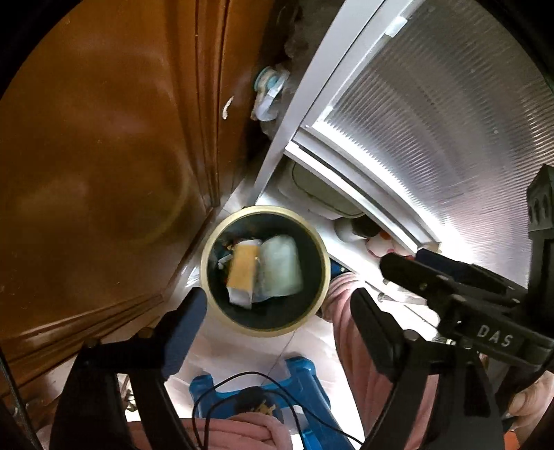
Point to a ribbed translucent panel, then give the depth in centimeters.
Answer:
(433, 114), 11.8 centimeters

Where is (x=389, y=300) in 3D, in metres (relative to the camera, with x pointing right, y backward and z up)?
(0.402, -0.653, -0.236)

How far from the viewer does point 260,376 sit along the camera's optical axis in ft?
1.792

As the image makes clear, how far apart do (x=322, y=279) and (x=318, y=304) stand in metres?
0.050

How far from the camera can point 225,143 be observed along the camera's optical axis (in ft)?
0.807

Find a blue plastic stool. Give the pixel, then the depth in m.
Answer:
(298, 388), 0.433 m

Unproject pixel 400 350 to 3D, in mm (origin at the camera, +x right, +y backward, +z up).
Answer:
(47, -61, -44)

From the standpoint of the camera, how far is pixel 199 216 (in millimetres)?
379

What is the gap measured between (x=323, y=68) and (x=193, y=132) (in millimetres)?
120

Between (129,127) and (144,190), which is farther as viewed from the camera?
(144,190)

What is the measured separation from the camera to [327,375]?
23.37 inches

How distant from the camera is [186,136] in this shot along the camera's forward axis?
0.154 metres

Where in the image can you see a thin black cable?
(242,391)

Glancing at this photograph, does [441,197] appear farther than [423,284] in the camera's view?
Yes

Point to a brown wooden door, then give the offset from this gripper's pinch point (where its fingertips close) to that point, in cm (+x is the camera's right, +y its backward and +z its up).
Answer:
[104, 156], offset (-9.0, 5.1, 7.6)

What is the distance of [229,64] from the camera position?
12.1 centimetres

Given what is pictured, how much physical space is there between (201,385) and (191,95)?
63.8 cm

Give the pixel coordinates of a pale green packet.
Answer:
(282, 267)

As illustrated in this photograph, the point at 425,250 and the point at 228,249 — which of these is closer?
the point at 425,250

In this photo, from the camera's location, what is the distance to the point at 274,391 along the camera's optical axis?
411 millimetres

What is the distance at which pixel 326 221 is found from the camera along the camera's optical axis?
543 mm

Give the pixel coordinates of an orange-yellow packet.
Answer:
(244, 268)

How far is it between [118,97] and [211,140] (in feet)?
0.481
